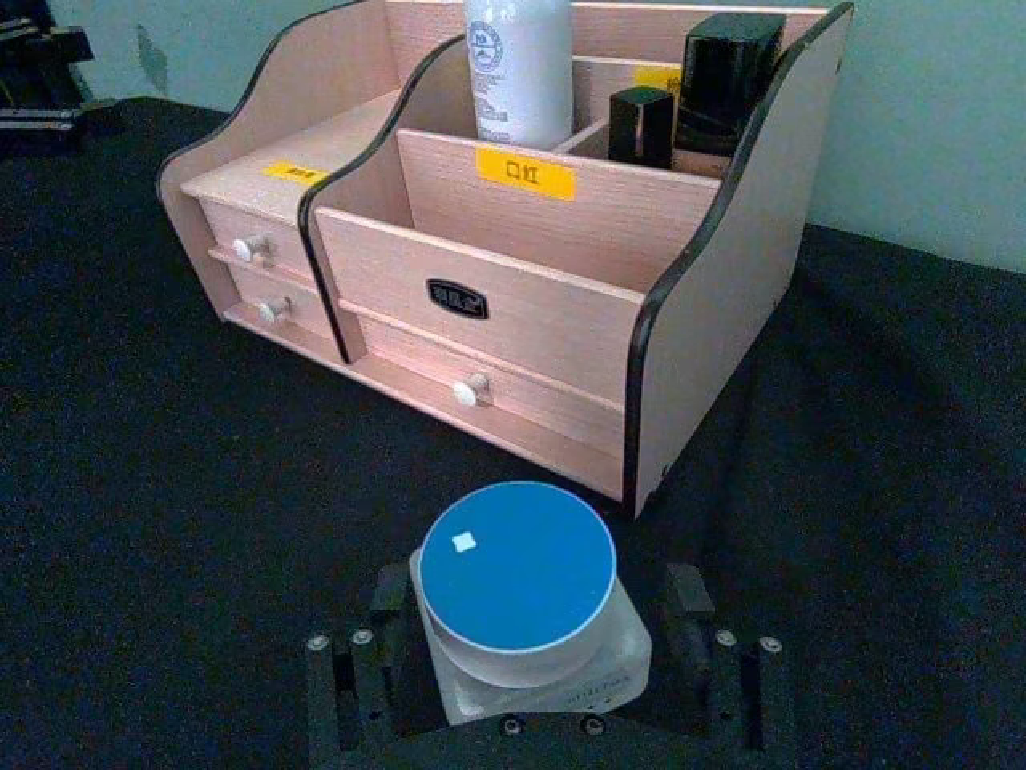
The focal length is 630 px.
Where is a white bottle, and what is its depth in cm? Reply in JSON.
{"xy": [518, 39], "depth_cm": 24.9}
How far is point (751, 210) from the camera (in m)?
0.235
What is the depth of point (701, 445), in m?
0.268
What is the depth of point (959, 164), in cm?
34.2
